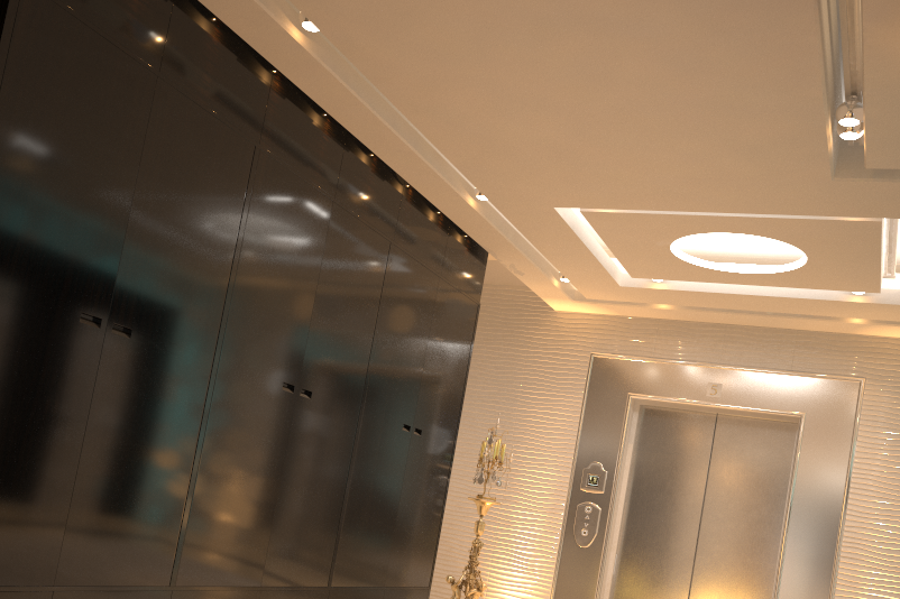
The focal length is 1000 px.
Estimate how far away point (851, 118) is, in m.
3.81
